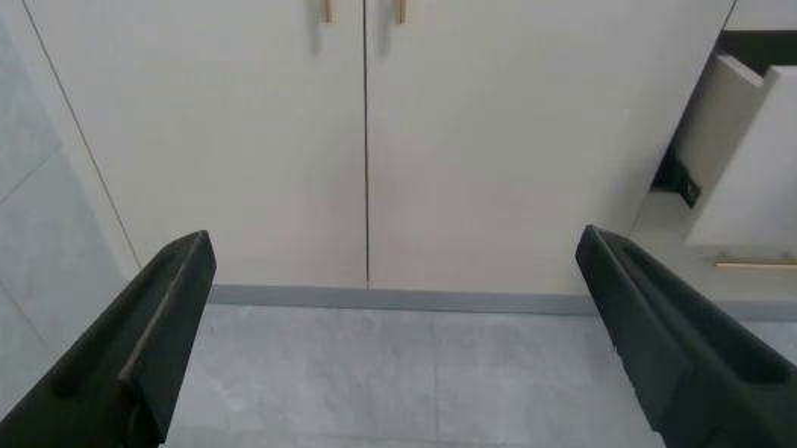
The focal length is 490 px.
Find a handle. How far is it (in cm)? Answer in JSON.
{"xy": [402, 11], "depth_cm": 54.1}
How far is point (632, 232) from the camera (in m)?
0.762
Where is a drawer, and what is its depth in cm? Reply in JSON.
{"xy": [759, 146], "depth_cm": 54.0}
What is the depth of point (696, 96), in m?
0.621
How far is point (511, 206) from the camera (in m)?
0.744
